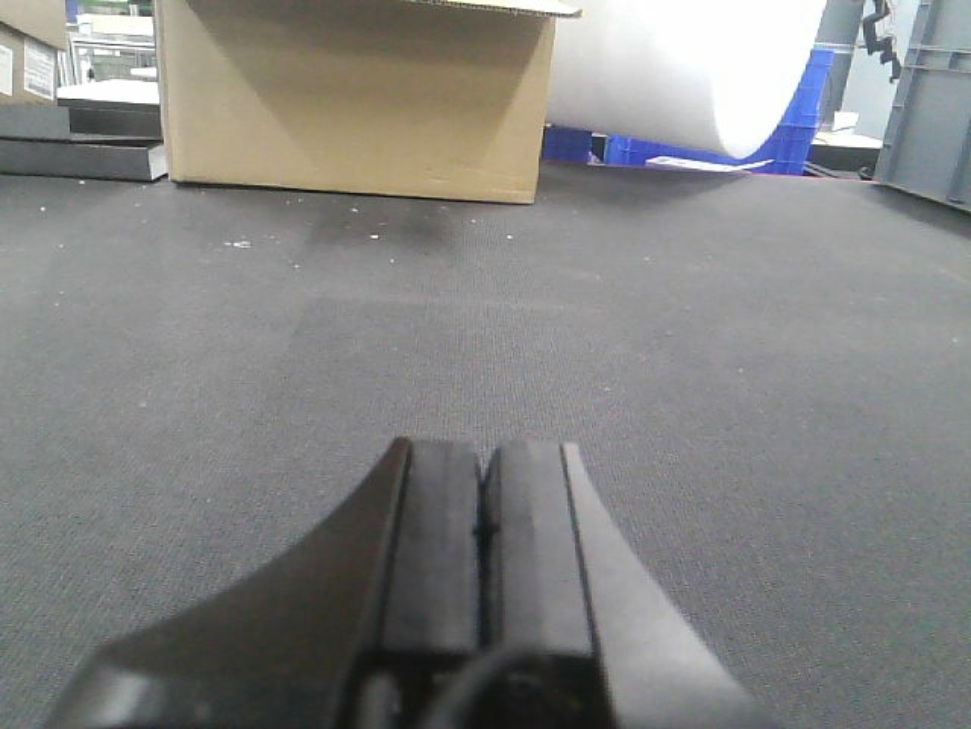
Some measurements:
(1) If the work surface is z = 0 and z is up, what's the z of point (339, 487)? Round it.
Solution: 0 cm
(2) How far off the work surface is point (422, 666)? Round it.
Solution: 15 cm
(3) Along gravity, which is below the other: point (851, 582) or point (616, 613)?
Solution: Point (851, 582)
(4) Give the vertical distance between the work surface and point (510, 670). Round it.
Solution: 15 cm
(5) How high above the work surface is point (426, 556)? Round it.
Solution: 15 cm
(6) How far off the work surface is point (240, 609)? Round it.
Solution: 16 cm
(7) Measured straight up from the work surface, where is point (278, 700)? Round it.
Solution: 16 cm
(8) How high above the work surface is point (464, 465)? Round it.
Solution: 15 cm
